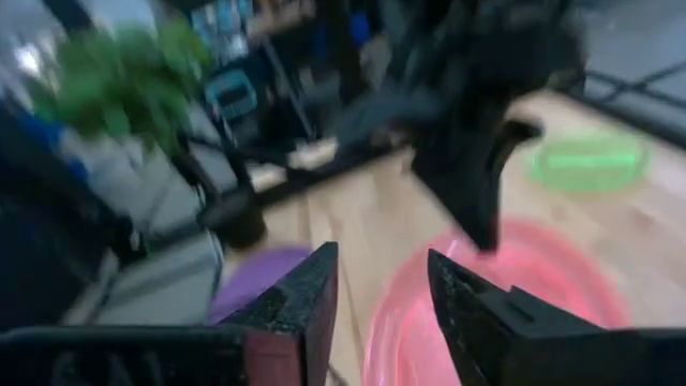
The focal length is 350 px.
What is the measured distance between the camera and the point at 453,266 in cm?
8.5

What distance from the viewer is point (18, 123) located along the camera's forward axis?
2732 millimetres

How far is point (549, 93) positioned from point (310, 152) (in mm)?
526

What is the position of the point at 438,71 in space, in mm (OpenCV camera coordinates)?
(60, -80, 225)

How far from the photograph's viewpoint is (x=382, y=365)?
1.291 ft

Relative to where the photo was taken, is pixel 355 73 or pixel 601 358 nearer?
pixel 601 358

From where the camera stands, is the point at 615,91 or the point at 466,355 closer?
the point at 466,355

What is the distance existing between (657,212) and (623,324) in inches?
6.33

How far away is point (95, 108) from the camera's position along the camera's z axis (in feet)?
1.38

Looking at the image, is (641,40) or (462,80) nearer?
(462,80)

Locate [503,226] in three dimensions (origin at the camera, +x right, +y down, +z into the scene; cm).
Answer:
(21.7, 4.4, 47.7)

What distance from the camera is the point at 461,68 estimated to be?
0.22 metres

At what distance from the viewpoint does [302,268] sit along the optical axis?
0.09 metres

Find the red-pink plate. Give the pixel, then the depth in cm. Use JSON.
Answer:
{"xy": [541, 263], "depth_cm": 41.3}

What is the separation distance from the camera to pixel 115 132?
16.99 inches

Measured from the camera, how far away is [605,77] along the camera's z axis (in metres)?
2.07

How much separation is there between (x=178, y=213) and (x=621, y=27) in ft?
12.01

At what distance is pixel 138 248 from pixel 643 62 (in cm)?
273.0
